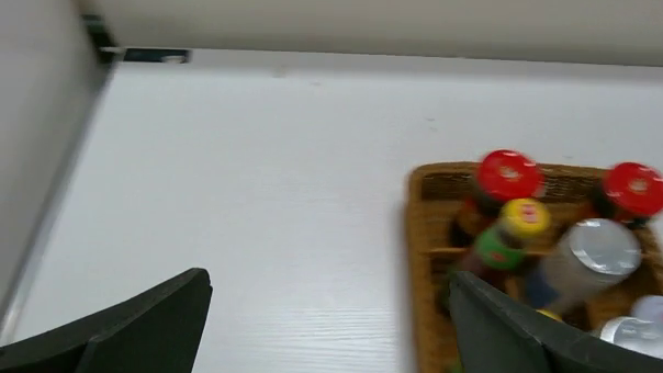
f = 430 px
Prompt: Would you say the tray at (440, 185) is less than 21 centimetres from the gripper's fingertips?
Response: No

